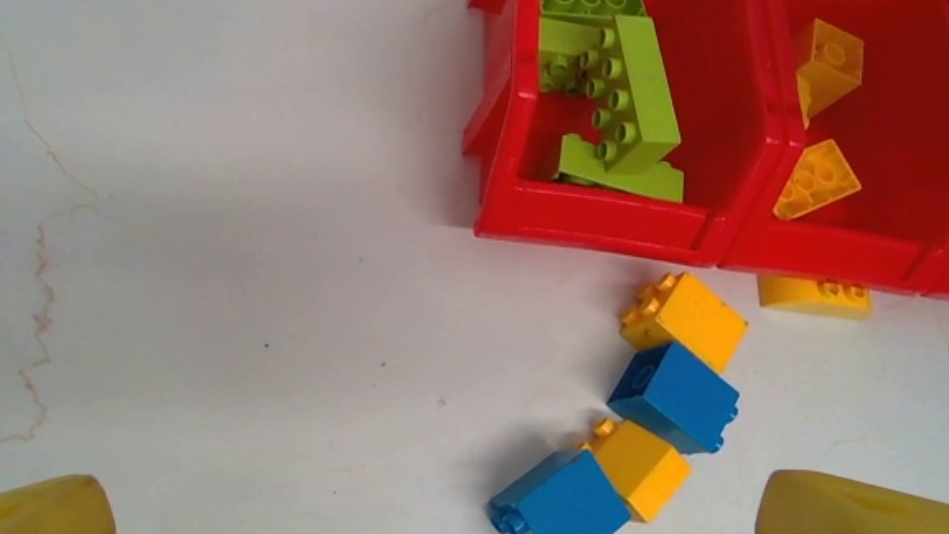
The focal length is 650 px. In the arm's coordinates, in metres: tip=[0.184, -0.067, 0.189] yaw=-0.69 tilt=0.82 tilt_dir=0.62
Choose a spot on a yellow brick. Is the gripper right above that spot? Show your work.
Yellow brick: at (826, 299)
Where the gripper would land: (315, 499)
Error right in the image ≈ 0.250 m
Error up in the image ≈ 0.092 m
Image right, in the arm's axes = (cos(yaw), sin(yaw)) = (cos(-0.69), sin(-0.69)) = (0.771, -0.637)
Image up, in the arm's axes = (-sin(yaw), cos(yaw)) = (0.637, 0.771)
Move = error right * image right + error up * image up = 0.250 * (0.771, -0.637) + 0.092 * (0.637, 0.771) = (0.251, -0.088) m
New position = tip + move = (0.184, -0.067) + (0.251, -0.088) = (0.435, -0.155) m
Length of the move = sqrt(0.251^2 + (-0.088)^2) = 0.266 m
Lined up (within 0.02 m)? 0.266 >= 0.02, so no
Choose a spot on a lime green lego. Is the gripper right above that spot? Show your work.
Lime green lego: at (661, 180)
Where the gripper would land: (315, 499)
Error right in the image ≈ 0.150 m
Error up in the image ≈ 0.138 m
Image right, in the arm's axes = (cos(yaw), sin(yaw)) = (cos(-0.69), sin(-0.69)) = (0.771, -0.637)
Image up, in the arm's axes = (-sin(yaw), cos(yaw)) = (0.637, 0.771)
Move = error right * image right + error up * image up = 0.150 * (0.771, -0.637) + 0.138 * (0.637, 0.771) = (0.204, 0.011) m
New position = tip + move = (0.184, -0.067) + (0.204, 0.011) = (0.388, -0.056) m
Length of the move = sqrt(0.204^2 + 0.011^2) = 0.204 m
Lined up (within 0.02 m)? 0.204 >= 0.02, so no
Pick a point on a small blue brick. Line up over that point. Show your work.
Small blue brick: at (562, 506)
Where the gripper would land: (315, 499)
Error right in the image ≈ 0.091 m
Error up in the image ≈ -0.004 m
Image right, in the arm's axes = (cos(yaw), sin(yaw)) = (cos(-0.69), sin(-0.69)) = (0.771, -0.637)
Image up, in the arm's axes = (-sin(yaw), cos(yaw)) = (0.637, 0.771)
Move = error right * image right + error up * image up = 0.091 * (0.771, -0.637) + (-0.004) * (0.637, 0.771) = (0.068, -0.061) m
New position = tip + move = (0.184, -0.067) + (0.068, -0.061) = (0.252, -0.128) m
Length of the move = sqrt(0.068^2 + (-0.061)^2) = 0.091 m
Lined up to begin with (within 0.02 m)? 0.091 >= 0.02, so no
